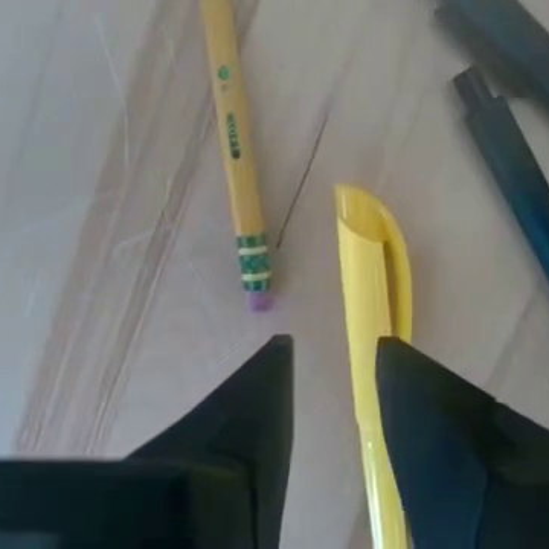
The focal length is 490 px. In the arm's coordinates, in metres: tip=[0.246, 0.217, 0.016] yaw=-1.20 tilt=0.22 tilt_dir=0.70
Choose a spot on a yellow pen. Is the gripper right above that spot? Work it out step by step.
Yellow pen: at (369, 290)
Where the gripper would land: (335, 334)
Gap right in the picture ≈ 0.007 m
Gap up in the picture ≈ 0.013 m
Picture right, in the arm's axes = (cos(yaw), sin(yaw)) = (cos(-1.20), sin(-1.20)) = (0.362, -0.932)
Picture up, in the arm's axes = (-sin(yaw), cos(yaw)) = (0.932, 0.362)
Move = gap right · picture right + gap up · picture up = 0.007 · (0.362, -0.932) + 0.013 · (0.932, 0.362) = (0.015, -0.002) m
New position = tip + move = (0.246, 0.217) + (0.015, -0.002) = (0.261, 0.215) m
Length of the move = √(0.015² + (-0.002)²) = 0.015 m
Lined up (within 0.02 m)? 0.015 < 0.02, so yes
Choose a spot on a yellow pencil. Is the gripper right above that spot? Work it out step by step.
Yellow pencil: at (232, 139)
Where the gripper would land: (335, 334)
Gap right in the picture ≈ -0.025 m
Gap up in the picture ≈ 0.048 m
Picture right, in the arm's axes = (cos(yaw), sin(yaw)) = (cos(-1.20), sin(-1.20)) = (0.362, -0.932)
Picture up, in the arm's axes = (-sin(yaw), cos(yaw)) = (0.932, 0.362)
Move = gap right · picture right + gap up · picture up = -0.025 · (0.362, -0.932) + 0.048 · (0.932, 0.362) = (0.036, 0.041) m
New position = tip + move = (0.246, 0.217) + (0.036, 0.041) = (0.282, 0.258) m
Length of the move = √(0.036² + 0.041²) = 0.055 m
Lined up (within 0.02 m)? 0.055 ≥ 0.02, so no
